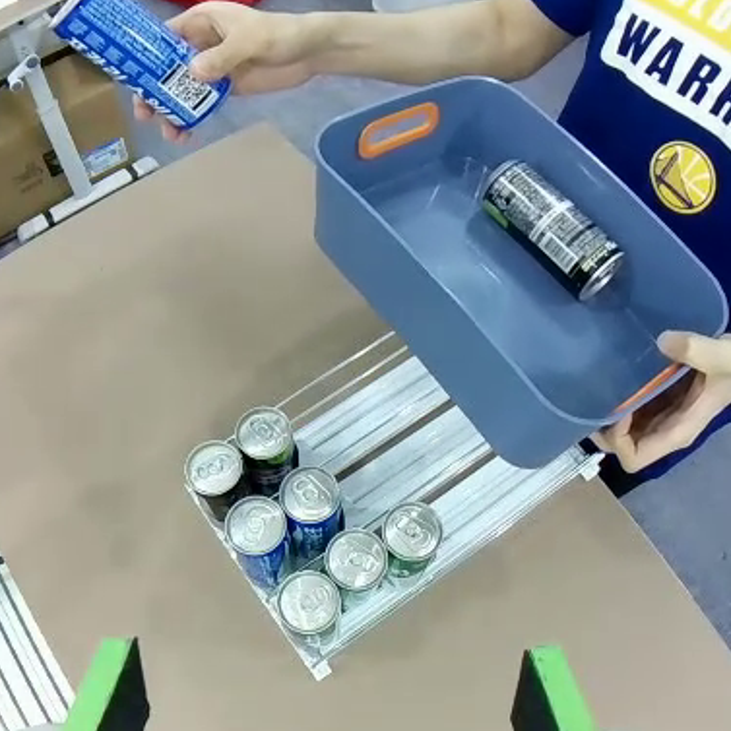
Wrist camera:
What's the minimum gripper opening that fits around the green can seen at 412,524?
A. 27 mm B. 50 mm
B

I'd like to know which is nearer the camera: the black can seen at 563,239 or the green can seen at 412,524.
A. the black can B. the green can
A

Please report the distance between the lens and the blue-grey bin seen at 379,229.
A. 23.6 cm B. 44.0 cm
B

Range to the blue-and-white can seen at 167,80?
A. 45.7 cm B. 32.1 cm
A

